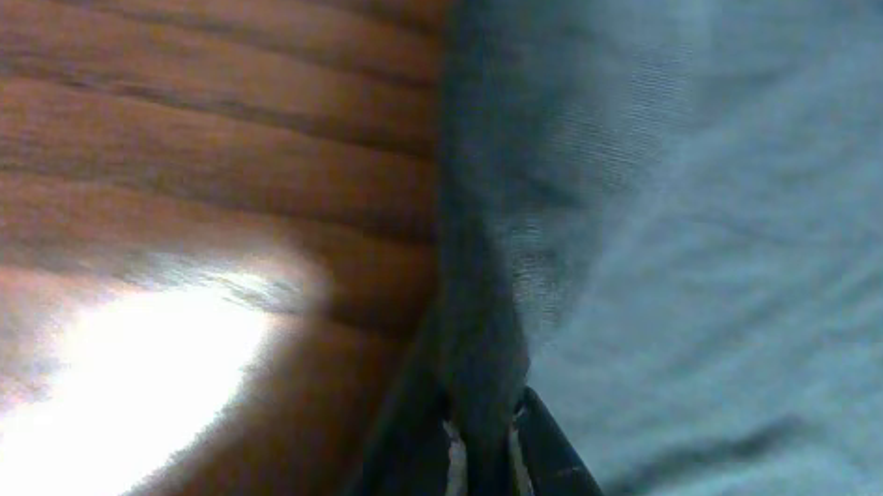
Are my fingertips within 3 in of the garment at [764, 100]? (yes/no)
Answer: no
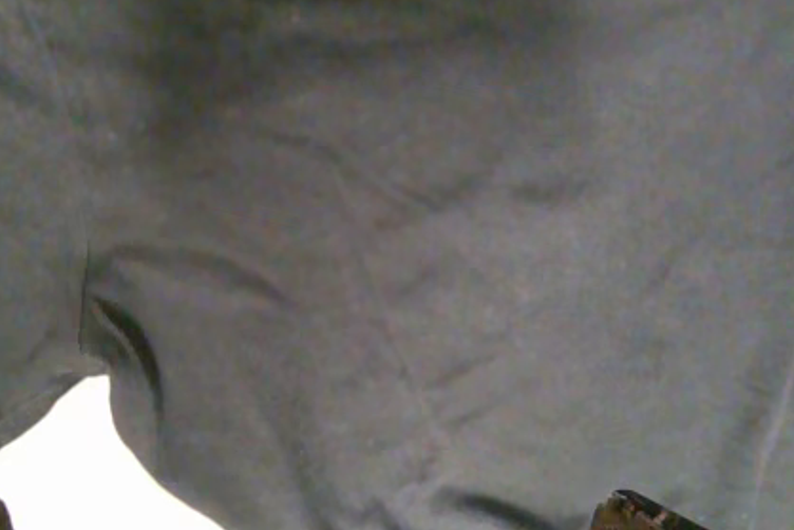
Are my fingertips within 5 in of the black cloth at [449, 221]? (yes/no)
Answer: no
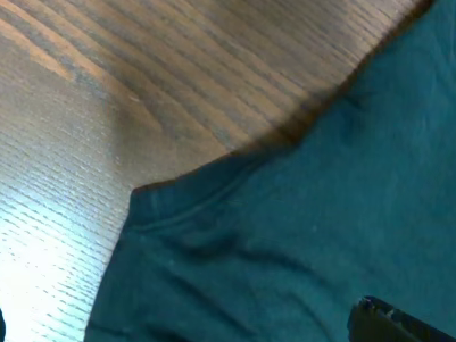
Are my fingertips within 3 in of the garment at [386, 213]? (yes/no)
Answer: no
